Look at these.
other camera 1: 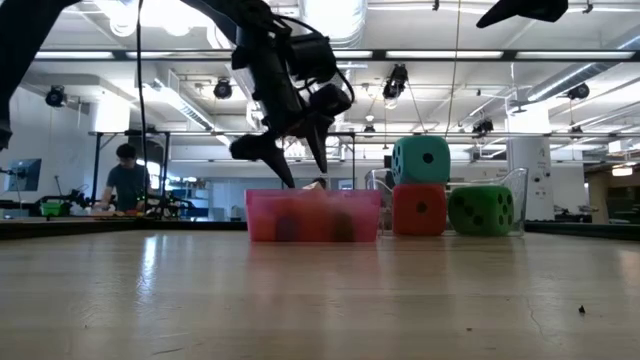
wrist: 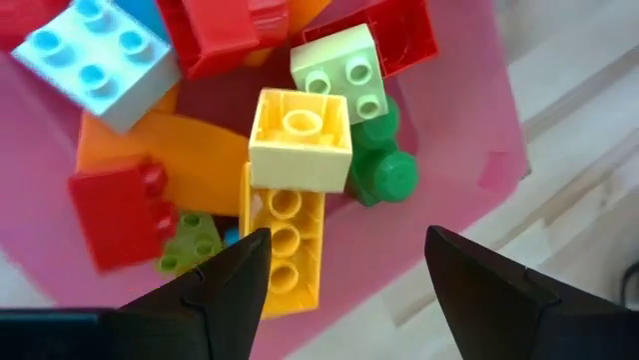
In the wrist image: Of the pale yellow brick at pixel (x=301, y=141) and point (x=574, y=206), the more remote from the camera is point (x=574, y=206).
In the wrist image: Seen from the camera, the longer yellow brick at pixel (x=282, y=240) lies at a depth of thirteen centimetres.
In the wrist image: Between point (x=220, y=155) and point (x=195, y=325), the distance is nine centimetres.
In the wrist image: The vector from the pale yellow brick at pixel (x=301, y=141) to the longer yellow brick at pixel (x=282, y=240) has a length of five centimetres.
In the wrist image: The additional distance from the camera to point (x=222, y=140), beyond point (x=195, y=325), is eight centimetres.
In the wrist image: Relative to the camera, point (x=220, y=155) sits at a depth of fourteen centimetres.
